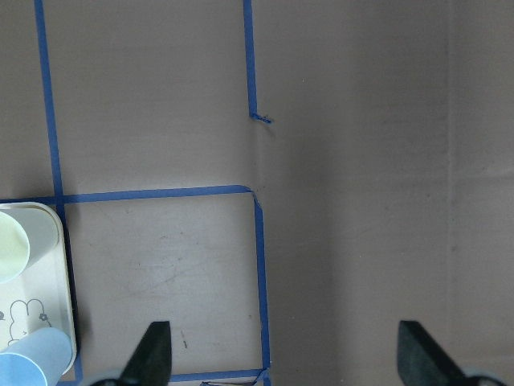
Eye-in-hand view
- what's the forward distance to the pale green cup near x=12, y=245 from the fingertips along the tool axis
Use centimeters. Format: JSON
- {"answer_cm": 28.9}
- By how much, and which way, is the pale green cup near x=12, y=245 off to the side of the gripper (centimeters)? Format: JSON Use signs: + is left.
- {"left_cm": 31.7}
